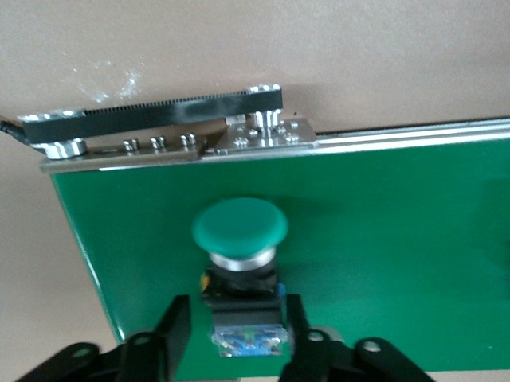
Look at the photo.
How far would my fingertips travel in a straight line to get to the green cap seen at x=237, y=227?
0.053 metres
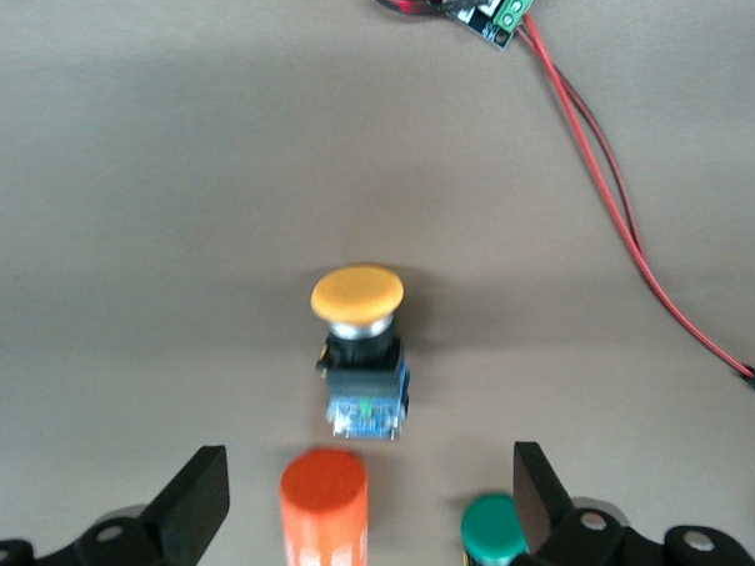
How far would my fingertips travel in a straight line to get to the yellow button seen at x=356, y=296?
0.066 metres
